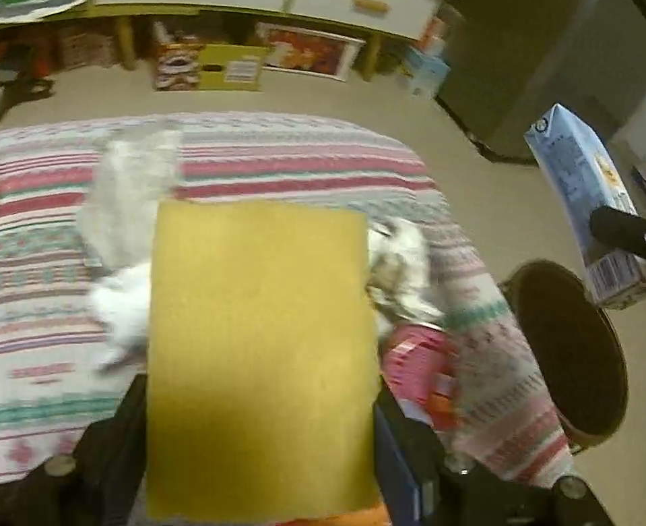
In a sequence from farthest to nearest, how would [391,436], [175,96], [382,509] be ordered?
[175,96] > [382,509] > [391,436]

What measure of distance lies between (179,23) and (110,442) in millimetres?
1038

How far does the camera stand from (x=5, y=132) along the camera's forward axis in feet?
0.907

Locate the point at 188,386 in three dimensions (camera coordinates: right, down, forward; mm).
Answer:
(-31, 29, 91)

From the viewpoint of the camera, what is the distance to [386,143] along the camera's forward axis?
1.522ft

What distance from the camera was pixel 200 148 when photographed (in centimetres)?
34.5

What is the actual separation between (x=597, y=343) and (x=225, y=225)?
62.4 centimetres

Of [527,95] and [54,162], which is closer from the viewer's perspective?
[54,162]

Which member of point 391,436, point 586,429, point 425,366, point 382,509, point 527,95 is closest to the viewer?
point 391,436

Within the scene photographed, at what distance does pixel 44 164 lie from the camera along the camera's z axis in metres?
0.271

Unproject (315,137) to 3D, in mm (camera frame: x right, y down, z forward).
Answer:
(-5, -129, 414)

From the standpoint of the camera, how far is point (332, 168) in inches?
15.48

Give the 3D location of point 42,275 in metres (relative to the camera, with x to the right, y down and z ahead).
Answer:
(-0.180, 0.007, 0.224)

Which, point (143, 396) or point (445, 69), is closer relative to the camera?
point (143, 396)

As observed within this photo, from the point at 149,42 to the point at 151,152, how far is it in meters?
0.872

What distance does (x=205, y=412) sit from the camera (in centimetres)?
9.0

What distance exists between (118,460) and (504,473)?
0.298m

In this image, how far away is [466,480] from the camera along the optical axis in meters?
0.071

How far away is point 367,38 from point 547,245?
0.817 metres

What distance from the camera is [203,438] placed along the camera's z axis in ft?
0.289

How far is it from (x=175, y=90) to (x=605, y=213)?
96.3cm

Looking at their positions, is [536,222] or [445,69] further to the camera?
[445,69]

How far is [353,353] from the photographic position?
0.349ft
